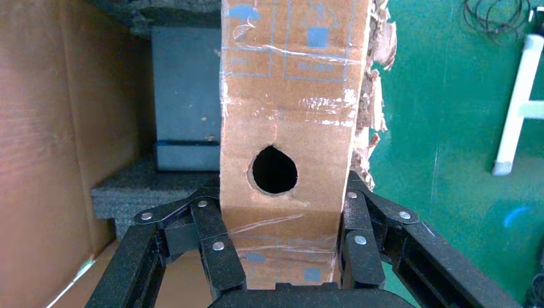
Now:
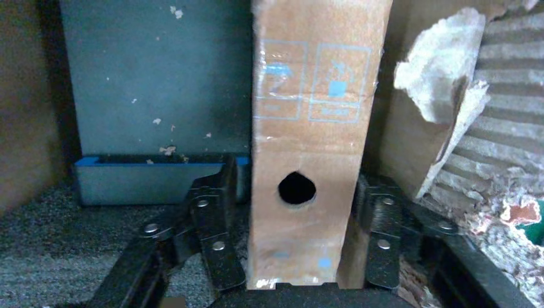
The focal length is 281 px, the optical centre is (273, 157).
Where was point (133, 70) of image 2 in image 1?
[191, 87]
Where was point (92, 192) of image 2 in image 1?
[164, 163]
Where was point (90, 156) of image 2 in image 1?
[162, 141]
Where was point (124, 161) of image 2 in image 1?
[182, 144]
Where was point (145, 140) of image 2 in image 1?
[196, 130]
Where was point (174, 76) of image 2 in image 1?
[215, 91]
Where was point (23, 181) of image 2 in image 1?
[123, 155]
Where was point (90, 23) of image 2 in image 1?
[168, 61]
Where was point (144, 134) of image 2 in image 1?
[195, 127]
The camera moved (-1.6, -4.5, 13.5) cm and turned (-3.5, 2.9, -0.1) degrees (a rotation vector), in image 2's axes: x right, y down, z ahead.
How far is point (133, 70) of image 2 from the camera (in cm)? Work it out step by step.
Match in image 1: (191, 87)
Lens distortion: small
Corrected for the turn = (191, 87) rotated by (3.5, -2.9, 0.1) degrees = (174, 67)
Disparity in x = 174 - 133 = 41 px
Pixels from centre = 174 - 273 = -99 px
Depth = (focal length · move right - pixels from centre · move ahead) / disparity = (281 · (-1.6) - (-99) · 13.5) / 41 = (-449.6 - (-1336.5)) / 41 = 886.9 / 41 = 21.6 cm
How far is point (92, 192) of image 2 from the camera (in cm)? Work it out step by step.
Match in image 1: (164, 163)
Lens distortion: small
Corrected for the turn = (164, 163) rotated by (3.5, -2.9, 0.1) degrees = (147, 146)
Disparity in x = 147 - 92 = 55 px
Pixels from centre = 147 - 273 = -126 px
Depth = (focal length · move right - pixels from centre · move ahead) / disparity = (281 · (-1.6) - (-126) · 13.5) / 55 = (-449.6 - (-1701)) / 55 = 1251.4 / 55 = 22.8 cm
